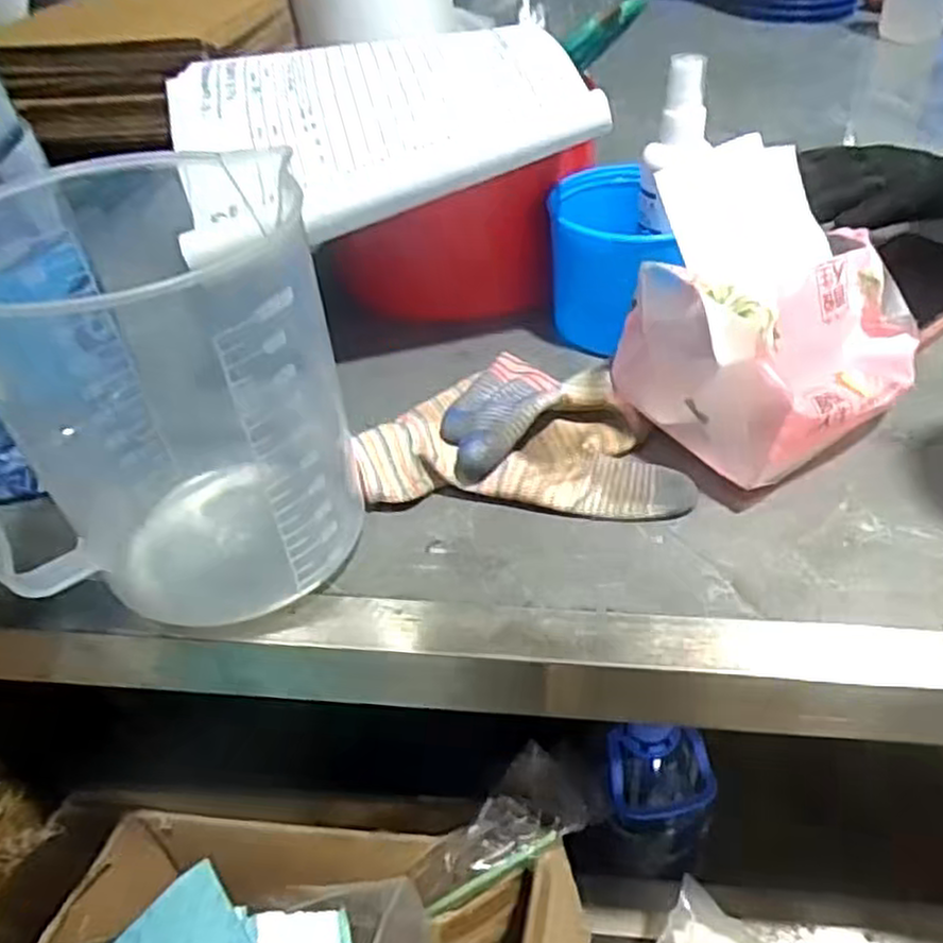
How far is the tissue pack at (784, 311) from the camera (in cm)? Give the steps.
Opposite edges: (656, 174), (841, 441)
Real span ≈ 14.5 cm
Apparent span = √((841 − 656)² + (441 − 174)²) = 325 px
Focal length ≈ 800 px
Depth = focal length × real span ÷ apparent span = 800 × 14.5 ÷ 325 = 35.7 cm
